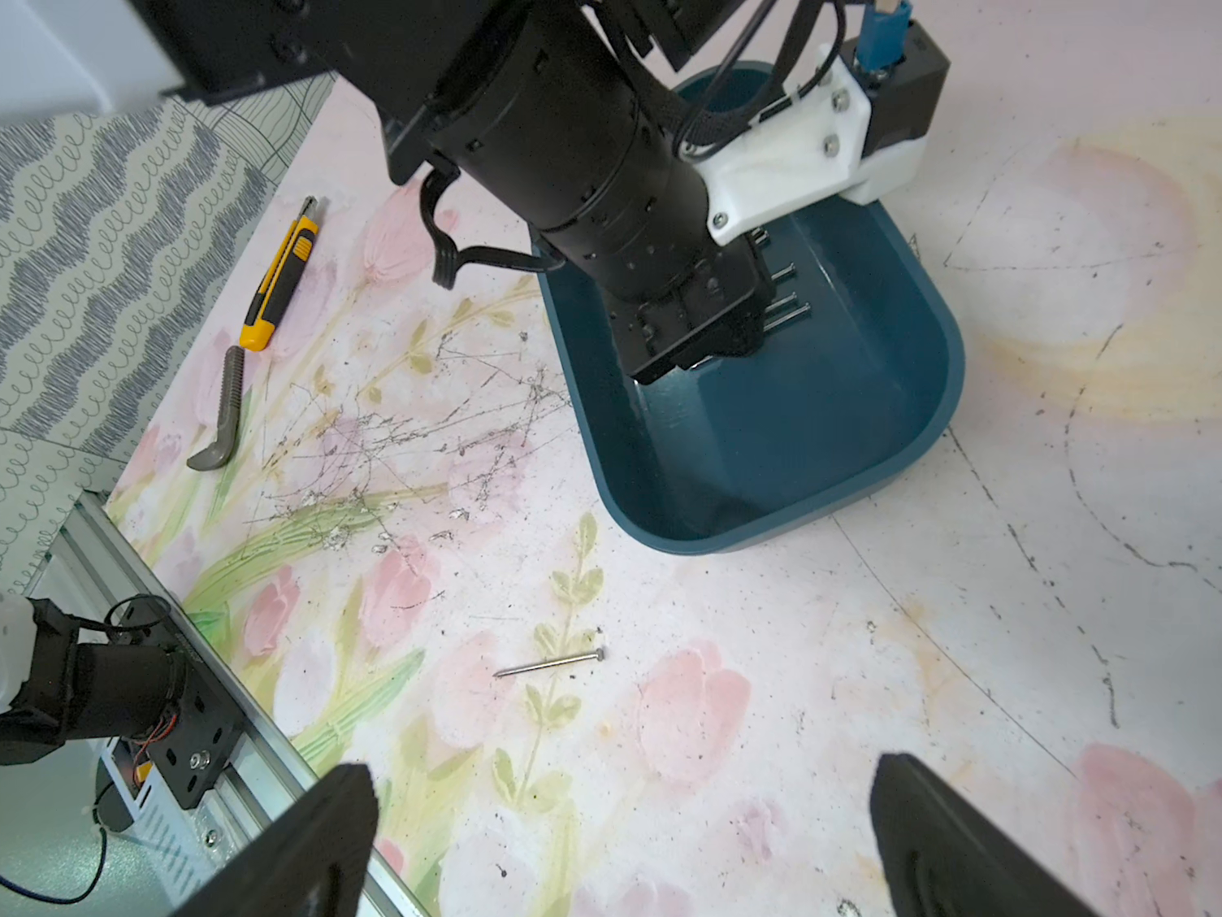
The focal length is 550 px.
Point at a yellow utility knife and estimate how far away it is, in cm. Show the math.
Location: (280, 282)
Endpoints: (247, 349), (312, 219)
Size in the image = √((312 - 247)² + (349 - 219)²) = 145 px
Physical size ≈ 13.6 cm
Distance = focal length · physical size / size in the image = 550 · 13.6 / 145 = 51.6 cm
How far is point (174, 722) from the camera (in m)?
0.420
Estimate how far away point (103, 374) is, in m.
0.588
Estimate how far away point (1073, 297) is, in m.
0.261
